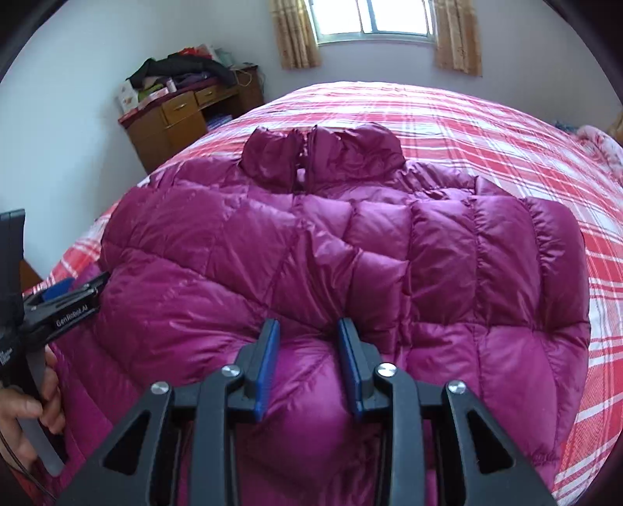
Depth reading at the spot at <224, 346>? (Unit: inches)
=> 4.4
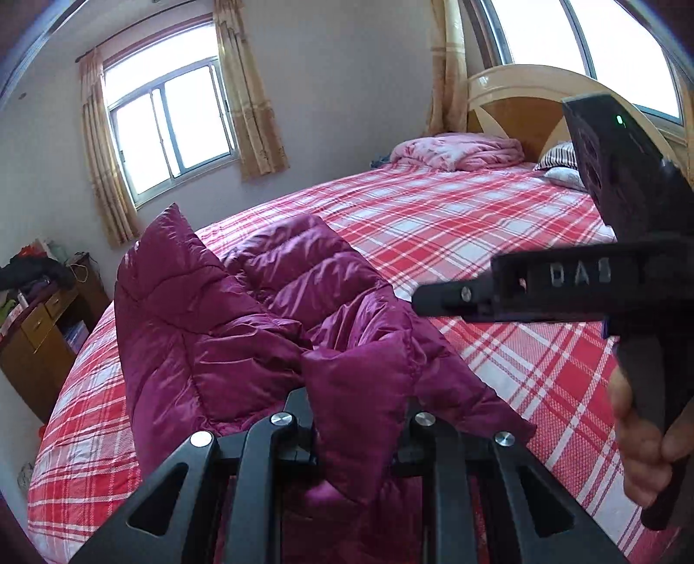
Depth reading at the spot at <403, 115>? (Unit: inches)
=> 75.0
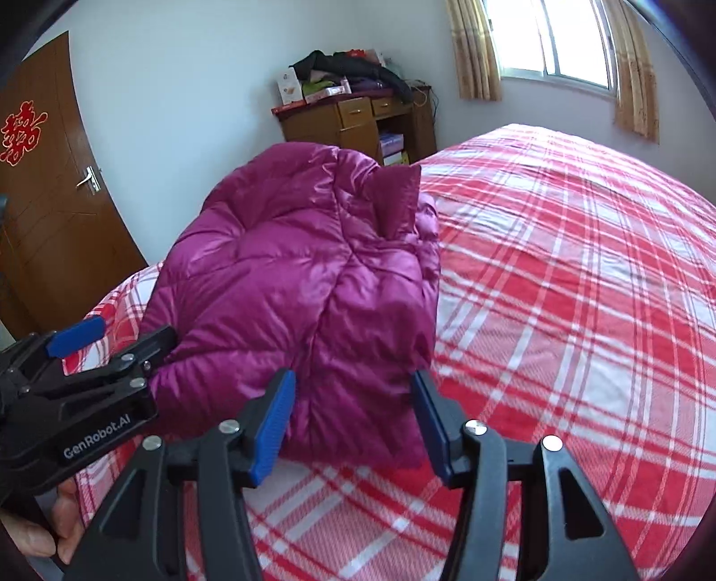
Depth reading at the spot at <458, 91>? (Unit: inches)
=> 56.4
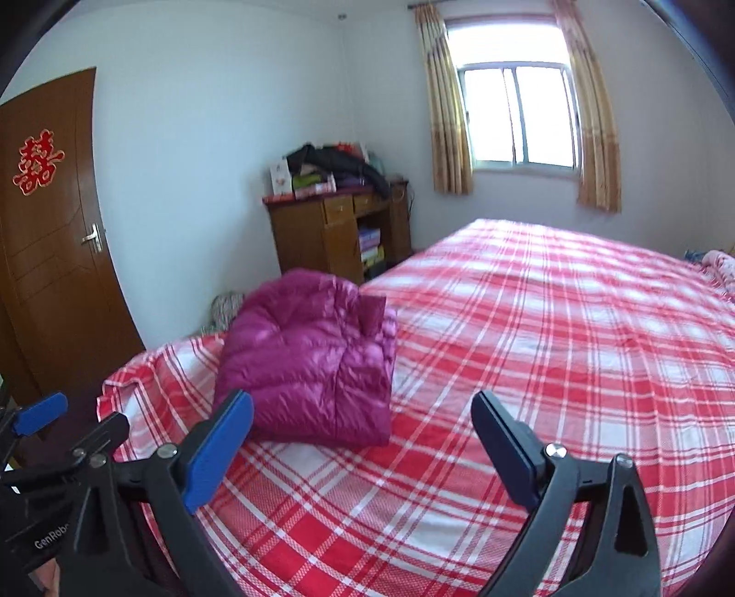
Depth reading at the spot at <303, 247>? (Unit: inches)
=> 71.7
